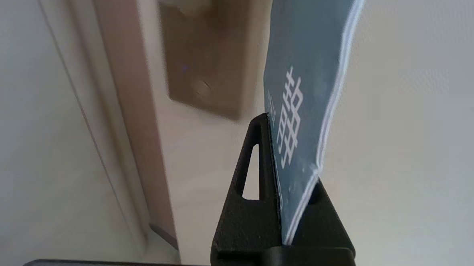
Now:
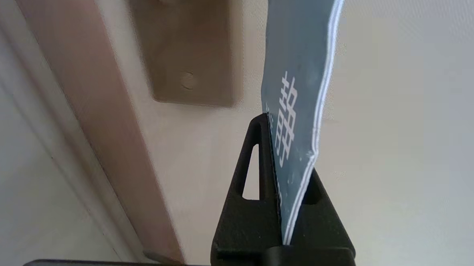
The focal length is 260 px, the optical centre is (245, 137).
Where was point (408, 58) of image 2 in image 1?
[421, 121]
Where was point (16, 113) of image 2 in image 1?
[63, 74]
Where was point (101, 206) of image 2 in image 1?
[120, 172]
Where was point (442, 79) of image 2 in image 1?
[455, 151]
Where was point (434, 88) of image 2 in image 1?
[445, 157]
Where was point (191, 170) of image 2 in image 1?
[193, 168]
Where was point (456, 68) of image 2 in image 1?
[473, 144]
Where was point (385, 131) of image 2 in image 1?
[385, 186]
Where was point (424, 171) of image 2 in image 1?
[420, 236]
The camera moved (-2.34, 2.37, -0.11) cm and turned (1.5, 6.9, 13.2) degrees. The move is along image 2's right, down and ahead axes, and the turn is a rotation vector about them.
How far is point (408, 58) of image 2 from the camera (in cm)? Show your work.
In image 1: (421, 121)
Lens distortion: small
Without the rotation = (421, 121) rotated by (-1.5, -6.9, -13.2) degrees = (372, 95)
Disparity in y = 95 − 58 = 37 px
Pixels from centre = 95 − 137 = -42 px
Depth = (focal length × move down − pixels from centre × move ahead) / disparity = (260 × 2.37 − (-42) × (-0.11)) / 37 = (616.2 − 4.62) / 37 = 611.58 / 37 = 16.5 cm
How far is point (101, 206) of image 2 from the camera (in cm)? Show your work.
In image 1: (120, 172)
Lens distortion: small
Without the rotation = (120, 172) rotated by (-1.5, -6.9, -13.2) degrees = (92, 215)
Disparity in x = 92 − 101 = -9 px, too small to triangulate
Depth ≈ 66.9 cm
